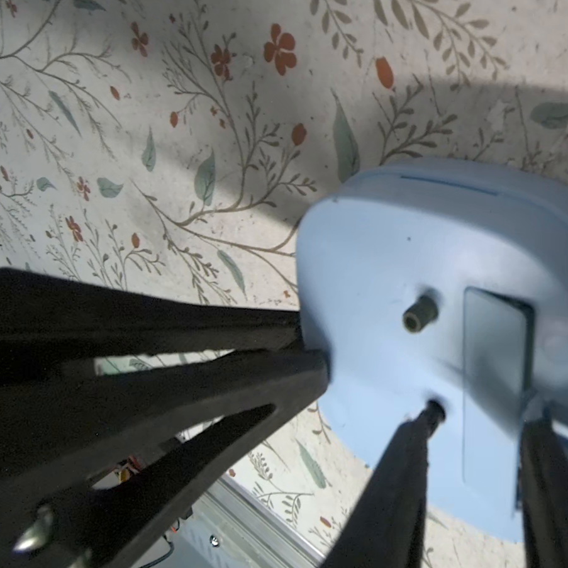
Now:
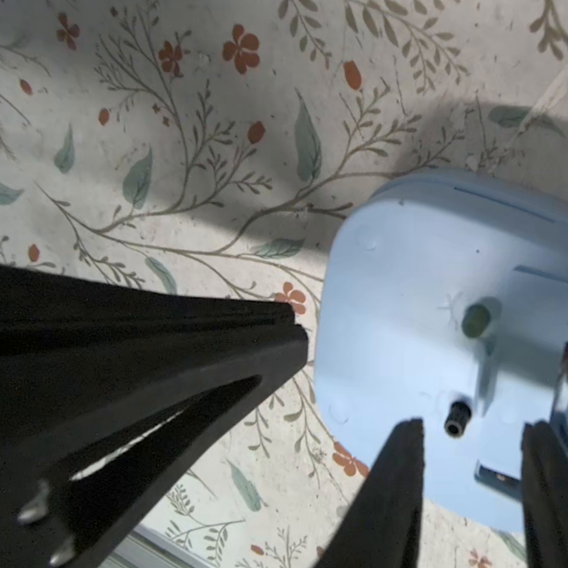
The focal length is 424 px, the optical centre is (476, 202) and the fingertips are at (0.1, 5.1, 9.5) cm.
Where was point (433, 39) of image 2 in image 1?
[466, 28]
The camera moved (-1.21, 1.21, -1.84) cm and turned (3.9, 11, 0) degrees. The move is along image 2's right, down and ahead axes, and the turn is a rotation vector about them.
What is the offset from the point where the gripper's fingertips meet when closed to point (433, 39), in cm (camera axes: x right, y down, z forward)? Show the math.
In image 1: (466, 28)
Lens distortion: small
With the camera's turn undone = (466, 28) rotated by (-3.9, -11, 0) degrees = (384, 57)
Shift in x = 384 - 433 = -49 px
Pixels from centre = 384 - 476 = -92 px
Depth = (focal length * move right - pixels from centre * move ahead) / shift = (424 * (-1.21) - (-92) * (-1.84)) / (-49) = (-513.04 - 169.28) / (-49) = -682.32 / (-49) = 13.9 cm
Right of the camera: about -1.4 cm
Down from the camera: about -5.0 cm
From the fingertips = (right, down, depth) - fingertips = (-1.4, -5.0, 13.9) - (0.1, 5.1, 9.5) = (-1.5, -10.1, 4.4) cm
Between the fingers? no
